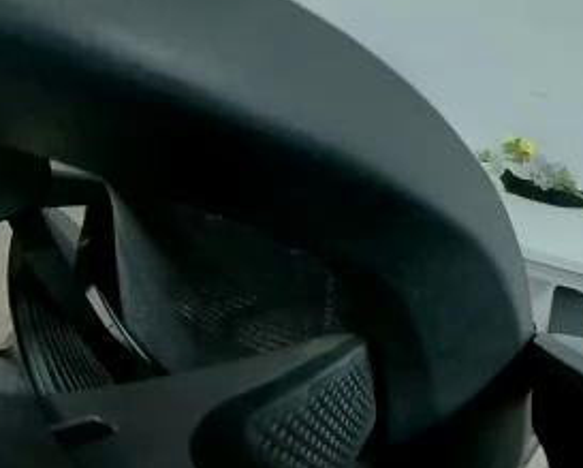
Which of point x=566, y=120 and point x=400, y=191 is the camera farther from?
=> point x=566, y=120
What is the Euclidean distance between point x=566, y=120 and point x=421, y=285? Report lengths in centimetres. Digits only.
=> 116.1
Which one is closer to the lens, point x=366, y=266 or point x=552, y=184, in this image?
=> point x=366, y=266
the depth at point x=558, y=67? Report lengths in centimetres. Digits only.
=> 73.6
